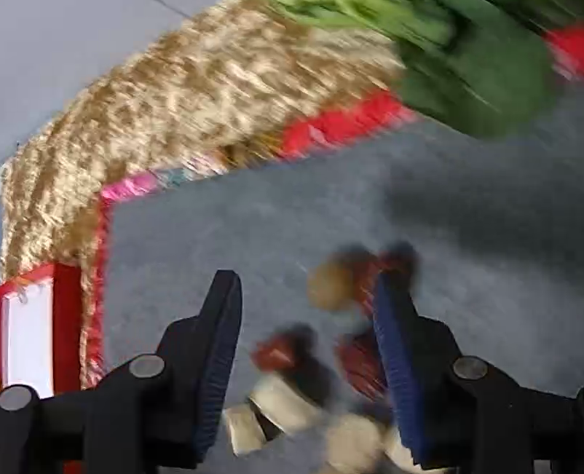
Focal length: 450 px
Question: Estimate depth: the spot at (237, 202). Answer in cm. Reply in plain English.
Answer: The camera is 23.0 cm from the spot at (237, 202).

Question: How much distance separates the camera from the spot at (456, 352)? Answer in cm. Reply in plain English.
Answer: Close to 8.7 cm.

Question: distance the spot at (227, 448) and the spot at (237, 202)
Answer in cm. Reply in plain English.
Answer: Estimated: 13.1 cm.

